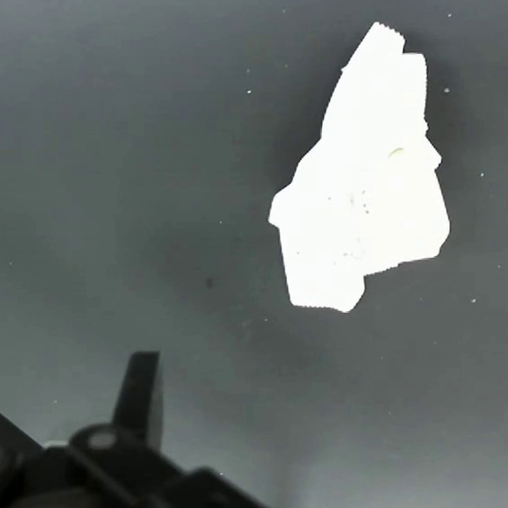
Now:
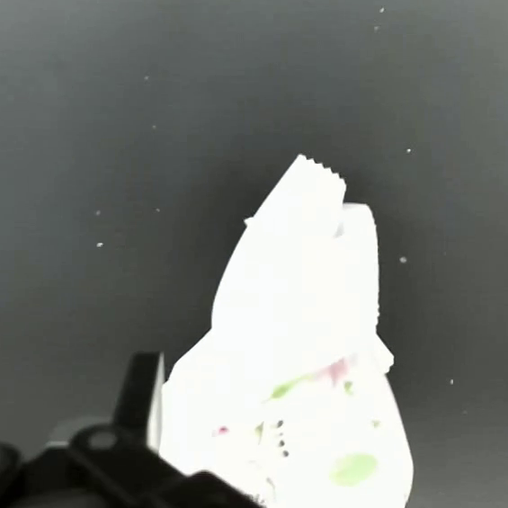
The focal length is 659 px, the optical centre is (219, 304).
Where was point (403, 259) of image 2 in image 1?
[447, 90]
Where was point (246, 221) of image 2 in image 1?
[342, 70]
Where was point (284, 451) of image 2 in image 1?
[365, 214]
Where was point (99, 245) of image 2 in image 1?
[248, 92]
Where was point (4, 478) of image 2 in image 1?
on the gripper
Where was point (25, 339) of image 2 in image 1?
[200, 158]
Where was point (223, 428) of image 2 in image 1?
[328, 198]
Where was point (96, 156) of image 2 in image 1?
[247, 32]
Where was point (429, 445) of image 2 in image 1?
[467, 222]
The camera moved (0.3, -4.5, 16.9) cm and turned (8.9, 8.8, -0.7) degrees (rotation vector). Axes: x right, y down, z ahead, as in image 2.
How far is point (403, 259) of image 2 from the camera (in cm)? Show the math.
Same point in image 1: (447, 90)
Lens distortion: small
Corrected for the turn = (447, 90) rotated by (-8.9, -8.8, 0.7) degrees = (334, 207)
Shift in x = 334 − 403 = -69 px
Pixels from centre = 334 − 219 = 115 px
Depth = (focal length × move right − pixels from centre × move ahead) ÷ shift = (659 × 0.3 − 115 × 16.9) ÷ (-69) = (197.7 − 1943.5) ÷ (-69) = -1745.8 ÷ (-69) = 25.3 cm
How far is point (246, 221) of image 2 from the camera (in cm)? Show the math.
Same point in image 1: (342, 70)
Lens distortion: small
Corrected for the turn = (342, 70) rotated by (-8.9, -8.8, 0.7) degrees = (238, 184)
Shift in y = 184 − 221 = -37 px
Pixels from centre = 184 − 304 = -120 px
Depth = (focal length × move down − pixels from centre × move ahead) ÷ shift = (659 × (-4.5) − (-120) × 16.9) ÷ (-37) = (-2965.5 − (-2028)) ÷ (-37) = -937.5 ÷ (-37) = 25.3 cm
